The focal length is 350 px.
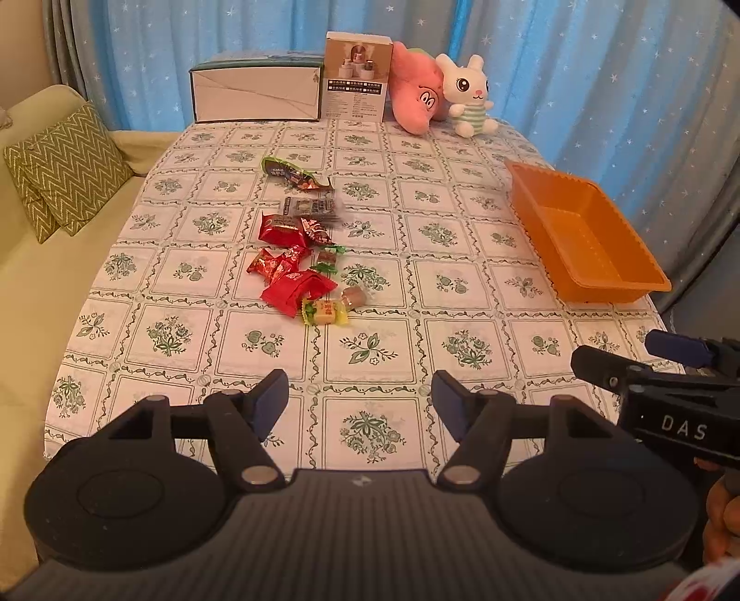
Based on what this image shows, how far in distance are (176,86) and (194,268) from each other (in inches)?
40.32

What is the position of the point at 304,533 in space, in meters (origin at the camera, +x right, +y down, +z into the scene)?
(-0.009, 0.039, 0.046)

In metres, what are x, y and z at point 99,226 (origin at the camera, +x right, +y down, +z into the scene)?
(-0.844, -0.214, 0.865)

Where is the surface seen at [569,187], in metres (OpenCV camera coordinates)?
(0.368, -0.186, 0.513)

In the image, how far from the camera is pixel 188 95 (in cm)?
96.9

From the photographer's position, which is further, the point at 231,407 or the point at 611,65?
the point at 611,65

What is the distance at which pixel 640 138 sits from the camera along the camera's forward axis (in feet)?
2.467

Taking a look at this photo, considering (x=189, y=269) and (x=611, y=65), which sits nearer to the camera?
(x=189, y=269)

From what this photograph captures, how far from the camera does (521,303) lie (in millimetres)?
383

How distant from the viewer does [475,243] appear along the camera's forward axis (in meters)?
0.444

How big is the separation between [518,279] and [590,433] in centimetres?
37.1

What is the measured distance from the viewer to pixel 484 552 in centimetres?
4.0

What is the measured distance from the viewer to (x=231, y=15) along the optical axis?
717 millimetres

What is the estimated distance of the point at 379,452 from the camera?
26.2 cm

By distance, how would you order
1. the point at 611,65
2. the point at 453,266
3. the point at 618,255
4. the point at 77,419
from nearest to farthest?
the point at 77,419 < the point at 453,266 < the point at 618,255 < the point at 611,65

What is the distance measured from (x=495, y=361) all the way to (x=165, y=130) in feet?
4.442

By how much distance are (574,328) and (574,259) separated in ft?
0.471

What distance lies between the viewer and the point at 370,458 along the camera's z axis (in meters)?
0.258

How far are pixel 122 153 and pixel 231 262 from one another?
1076 mm

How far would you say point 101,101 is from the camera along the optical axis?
3.068 feet

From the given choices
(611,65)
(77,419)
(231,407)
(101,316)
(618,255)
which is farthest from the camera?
(611,65)

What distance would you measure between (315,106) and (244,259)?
414 millimetres

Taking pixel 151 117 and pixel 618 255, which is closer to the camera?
pixel 618 255
